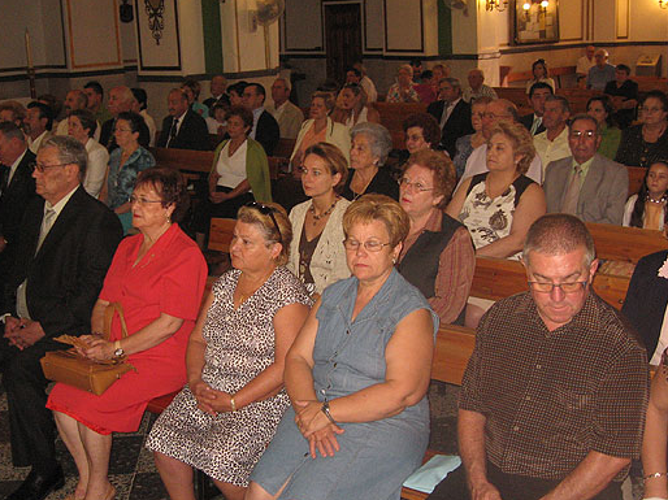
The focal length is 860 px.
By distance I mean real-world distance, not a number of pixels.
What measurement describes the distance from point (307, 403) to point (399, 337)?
0.38 meters

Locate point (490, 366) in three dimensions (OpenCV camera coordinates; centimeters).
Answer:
(48, 36, 265)

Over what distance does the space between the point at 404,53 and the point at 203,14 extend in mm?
5124

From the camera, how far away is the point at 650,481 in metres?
2.48

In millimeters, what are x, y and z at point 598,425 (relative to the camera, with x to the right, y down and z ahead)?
(753, 500, 2445)

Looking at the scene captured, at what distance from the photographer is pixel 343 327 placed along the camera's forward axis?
2881mm

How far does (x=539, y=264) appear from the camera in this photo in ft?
8.25

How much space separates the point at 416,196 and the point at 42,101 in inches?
220

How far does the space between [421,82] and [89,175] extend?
7.90 meters

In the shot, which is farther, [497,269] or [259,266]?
[497,269]

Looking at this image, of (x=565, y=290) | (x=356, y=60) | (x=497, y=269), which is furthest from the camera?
(x=356, y=60)

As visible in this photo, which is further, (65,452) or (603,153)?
(603,153)

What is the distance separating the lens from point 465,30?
15112mm

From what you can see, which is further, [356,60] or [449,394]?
[356,60]

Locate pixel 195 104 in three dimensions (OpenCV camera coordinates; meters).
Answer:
(-1.63, -1.71, 10.19)

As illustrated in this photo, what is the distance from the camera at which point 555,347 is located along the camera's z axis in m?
2.52

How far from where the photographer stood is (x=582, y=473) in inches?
95.7

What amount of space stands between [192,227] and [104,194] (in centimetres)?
104

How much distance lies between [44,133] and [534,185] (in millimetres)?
4573

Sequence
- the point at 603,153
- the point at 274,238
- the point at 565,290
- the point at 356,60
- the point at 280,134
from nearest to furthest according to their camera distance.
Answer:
the point at 565,290 < the point at 274,238 < the point at 603,153 < the point at 280,134 < the point at 356,60

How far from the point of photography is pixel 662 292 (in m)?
3.07

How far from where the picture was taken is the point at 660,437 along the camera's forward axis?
247cm

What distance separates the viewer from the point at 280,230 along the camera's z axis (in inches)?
128
